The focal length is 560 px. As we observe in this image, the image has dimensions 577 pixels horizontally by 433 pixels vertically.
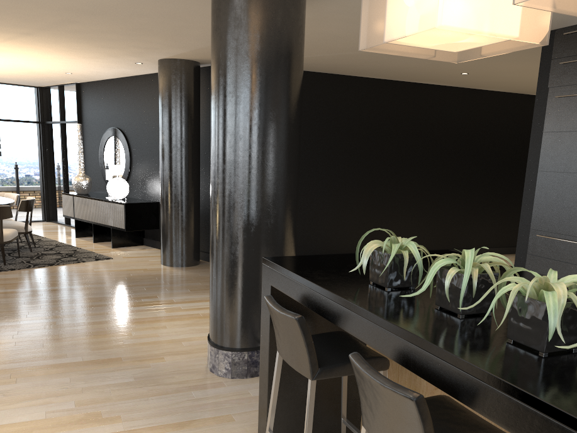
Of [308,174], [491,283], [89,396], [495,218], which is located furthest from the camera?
[495,218]

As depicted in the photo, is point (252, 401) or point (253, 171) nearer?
point (252, 401)

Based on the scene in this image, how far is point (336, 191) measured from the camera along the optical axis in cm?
840

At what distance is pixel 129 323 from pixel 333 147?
170 inches

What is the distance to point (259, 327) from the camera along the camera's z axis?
391cm

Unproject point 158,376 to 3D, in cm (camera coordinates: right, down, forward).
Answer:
(-93, 114, 389)

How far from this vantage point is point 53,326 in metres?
4.93

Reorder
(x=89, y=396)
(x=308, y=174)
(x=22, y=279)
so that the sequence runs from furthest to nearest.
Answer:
(x=308, y=174) > (x=22, y=279) > (x=89, y=396)

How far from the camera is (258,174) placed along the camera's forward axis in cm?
378

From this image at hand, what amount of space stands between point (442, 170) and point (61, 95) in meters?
7.37

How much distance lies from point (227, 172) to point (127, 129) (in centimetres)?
634

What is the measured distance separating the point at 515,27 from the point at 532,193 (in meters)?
3.34

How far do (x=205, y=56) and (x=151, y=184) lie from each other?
2736mm

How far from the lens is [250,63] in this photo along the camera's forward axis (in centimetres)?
368

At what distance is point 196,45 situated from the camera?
647 cm

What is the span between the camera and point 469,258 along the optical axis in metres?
1.81

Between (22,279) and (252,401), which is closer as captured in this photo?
(252,401)

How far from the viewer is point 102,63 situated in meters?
8.09

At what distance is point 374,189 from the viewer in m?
8.66

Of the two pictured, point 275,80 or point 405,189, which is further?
point 405,189

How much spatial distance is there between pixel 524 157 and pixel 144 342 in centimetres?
769

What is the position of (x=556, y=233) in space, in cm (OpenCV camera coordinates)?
(236, 15, 490)

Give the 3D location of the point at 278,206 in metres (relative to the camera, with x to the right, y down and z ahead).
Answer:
(-0.07, -0.07, 3.92)
